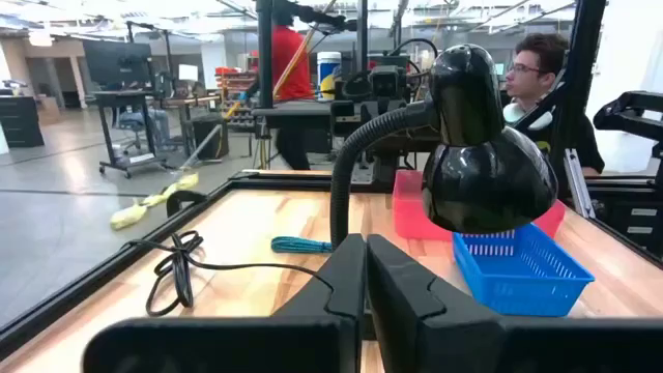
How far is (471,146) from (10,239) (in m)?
2.78

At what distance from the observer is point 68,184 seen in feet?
9.34

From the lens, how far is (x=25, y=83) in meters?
4.15

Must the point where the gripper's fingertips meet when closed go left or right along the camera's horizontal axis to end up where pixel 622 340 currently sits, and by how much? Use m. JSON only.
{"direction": "right", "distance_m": 0.020}

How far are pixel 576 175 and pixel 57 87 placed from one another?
18.268ft

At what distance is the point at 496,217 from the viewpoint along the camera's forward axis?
33.6cm

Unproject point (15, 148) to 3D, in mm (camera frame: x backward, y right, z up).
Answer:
(-3784, -3639, 467)

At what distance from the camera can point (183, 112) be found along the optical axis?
3717 millimetres

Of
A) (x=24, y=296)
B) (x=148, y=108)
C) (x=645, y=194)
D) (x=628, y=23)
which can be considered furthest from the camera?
(x=148, y=108)

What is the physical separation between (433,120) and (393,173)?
493 mm

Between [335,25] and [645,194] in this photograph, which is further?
[335,25]

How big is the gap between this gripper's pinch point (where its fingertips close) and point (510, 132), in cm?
29.7

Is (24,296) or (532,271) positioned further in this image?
(24,296)

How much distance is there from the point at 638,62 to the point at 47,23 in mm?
6126

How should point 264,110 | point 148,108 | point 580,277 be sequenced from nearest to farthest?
point 580,277 → point 264,110 → point 148,108

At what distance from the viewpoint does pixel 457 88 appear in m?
0.31

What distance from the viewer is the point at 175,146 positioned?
3.80m

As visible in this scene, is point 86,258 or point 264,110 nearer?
point 264,110

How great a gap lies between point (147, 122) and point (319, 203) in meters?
3.46

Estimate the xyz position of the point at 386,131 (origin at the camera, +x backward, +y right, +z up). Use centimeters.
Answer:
(-36.0, 5.6, 6.3)

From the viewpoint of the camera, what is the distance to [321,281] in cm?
7.1

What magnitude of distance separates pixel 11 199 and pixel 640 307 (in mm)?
3629

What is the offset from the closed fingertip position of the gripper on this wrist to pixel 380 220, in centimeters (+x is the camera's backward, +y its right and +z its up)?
(-57.5, 8.4, -4.3)

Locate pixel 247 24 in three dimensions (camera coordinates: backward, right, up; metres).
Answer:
(-4.157, -1.088, 2.060)

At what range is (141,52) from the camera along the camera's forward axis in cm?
336.2

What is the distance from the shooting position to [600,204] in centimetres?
78.8

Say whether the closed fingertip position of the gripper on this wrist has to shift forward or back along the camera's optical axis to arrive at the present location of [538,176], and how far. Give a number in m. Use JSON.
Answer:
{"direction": "forward", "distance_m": 0.225}
